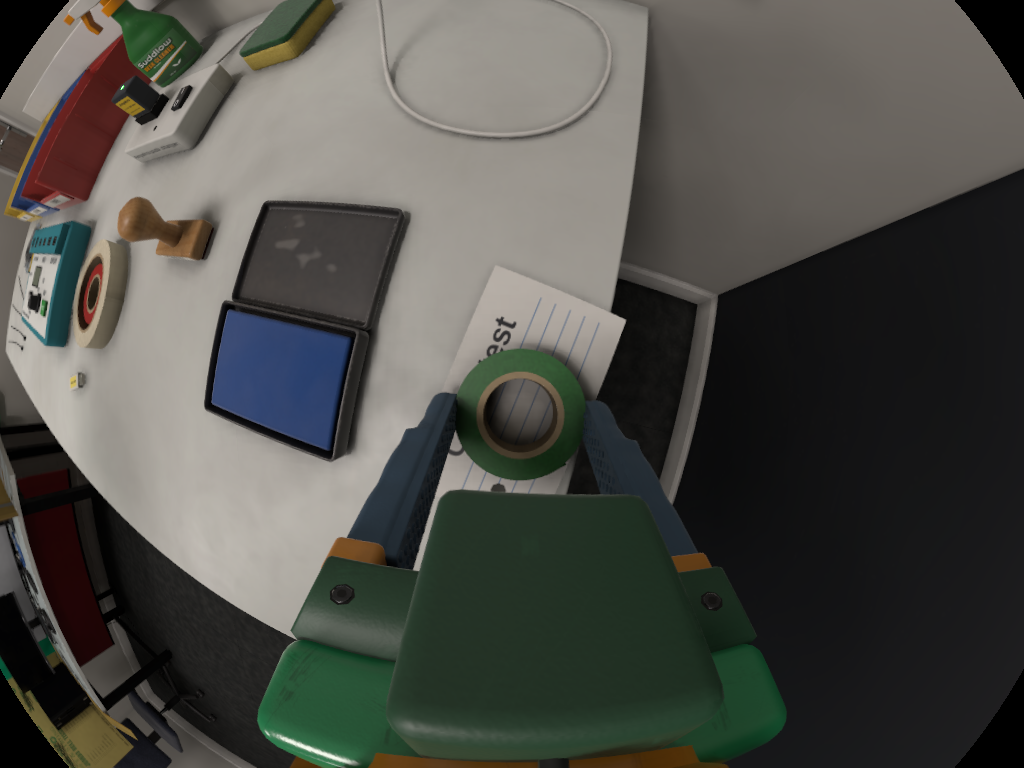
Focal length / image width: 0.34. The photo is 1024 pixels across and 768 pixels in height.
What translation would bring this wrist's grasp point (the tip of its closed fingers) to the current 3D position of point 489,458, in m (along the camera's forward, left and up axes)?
(-0.005, 0.014, -0.021)

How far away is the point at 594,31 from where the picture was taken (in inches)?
7.17

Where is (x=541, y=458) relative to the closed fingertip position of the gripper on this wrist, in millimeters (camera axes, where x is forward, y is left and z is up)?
(-5, -10, -21)

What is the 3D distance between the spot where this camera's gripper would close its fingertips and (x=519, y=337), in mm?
40

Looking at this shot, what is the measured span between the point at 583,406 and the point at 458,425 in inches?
2.32

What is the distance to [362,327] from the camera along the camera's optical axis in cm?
17.5

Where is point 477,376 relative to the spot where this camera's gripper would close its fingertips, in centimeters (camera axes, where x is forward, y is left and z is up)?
(-0.6, 2.0, 1.7)

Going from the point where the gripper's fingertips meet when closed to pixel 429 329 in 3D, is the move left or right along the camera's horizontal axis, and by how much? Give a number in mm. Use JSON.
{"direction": "left", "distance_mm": 48}

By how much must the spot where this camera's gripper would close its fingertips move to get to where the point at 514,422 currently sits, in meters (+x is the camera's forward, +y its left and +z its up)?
(0.014, 0.003, -0.006)

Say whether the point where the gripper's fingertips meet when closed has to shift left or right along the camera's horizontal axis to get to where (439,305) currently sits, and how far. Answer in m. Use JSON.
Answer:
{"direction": "left", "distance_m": 0.043}

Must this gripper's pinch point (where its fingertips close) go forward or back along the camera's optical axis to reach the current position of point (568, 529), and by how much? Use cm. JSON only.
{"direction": "back", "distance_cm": 12.6}

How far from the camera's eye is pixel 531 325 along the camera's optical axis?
0.181m

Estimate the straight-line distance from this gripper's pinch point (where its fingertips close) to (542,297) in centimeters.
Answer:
6.2

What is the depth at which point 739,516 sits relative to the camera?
0.590m

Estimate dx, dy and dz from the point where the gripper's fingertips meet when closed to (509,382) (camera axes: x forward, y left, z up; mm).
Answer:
(13, 5, 15)

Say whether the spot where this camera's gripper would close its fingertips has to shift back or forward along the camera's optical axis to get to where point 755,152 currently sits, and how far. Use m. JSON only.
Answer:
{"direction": "forward", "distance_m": 0.163}

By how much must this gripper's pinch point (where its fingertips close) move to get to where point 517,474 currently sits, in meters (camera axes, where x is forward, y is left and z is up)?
(-0.005, 0.001, -0.029)

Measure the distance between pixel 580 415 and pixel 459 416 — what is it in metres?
0.056

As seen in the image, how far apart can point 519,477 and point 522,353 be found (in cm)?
5.8

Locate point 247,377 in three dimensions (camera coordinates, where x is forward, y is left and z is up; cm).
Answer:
(16.9, 15.8, 0.4)
